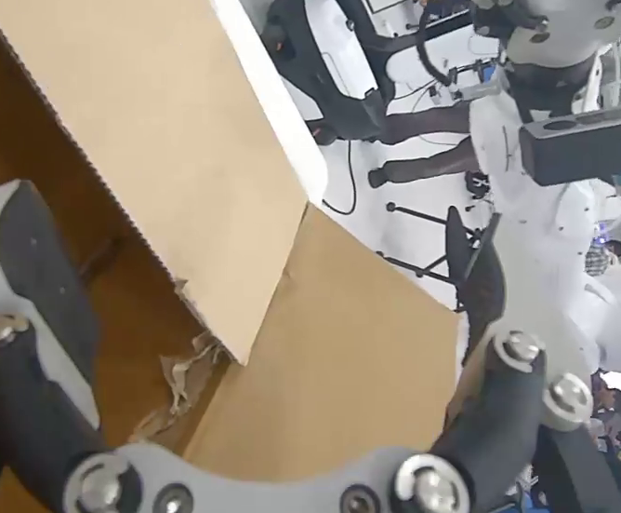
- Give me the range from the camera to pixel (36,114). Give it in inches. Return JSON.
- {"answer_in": 10.4}
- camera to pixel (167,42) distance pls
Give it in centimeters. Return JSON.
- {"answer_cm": 16.2}
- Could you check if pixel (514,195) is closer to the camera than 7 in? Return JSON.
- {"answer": false}
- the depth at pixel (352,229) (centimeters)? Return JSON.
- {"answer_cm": 229.9}
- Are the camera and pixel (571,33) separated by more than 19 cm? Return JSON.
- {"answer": true}
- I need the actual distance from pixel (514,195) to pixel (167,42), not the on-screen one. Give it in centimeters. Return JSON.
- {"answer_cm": 35.4}
